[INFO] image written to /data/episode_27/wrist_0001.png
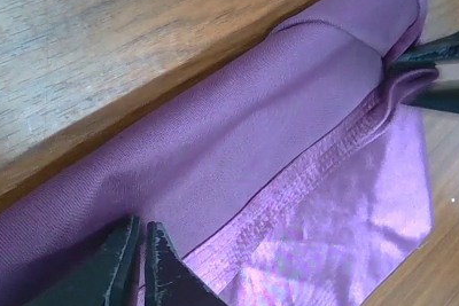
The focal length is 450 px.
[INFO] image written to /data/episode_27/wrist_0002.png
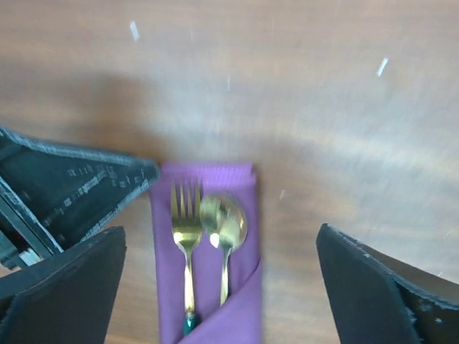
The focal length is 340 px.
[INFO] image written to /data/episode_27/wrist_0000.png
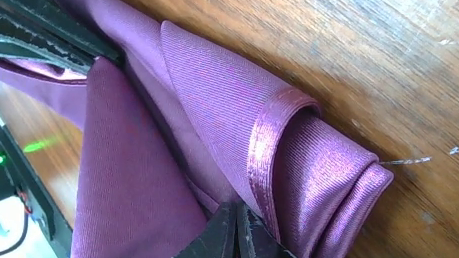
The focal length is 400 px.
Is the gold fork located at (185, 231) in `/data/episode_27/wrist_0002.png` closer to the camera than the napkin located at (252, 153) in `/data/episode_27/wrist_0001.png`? no
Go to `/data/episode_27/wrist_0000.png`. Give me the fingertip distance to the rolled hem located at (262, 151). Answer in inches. 2.1
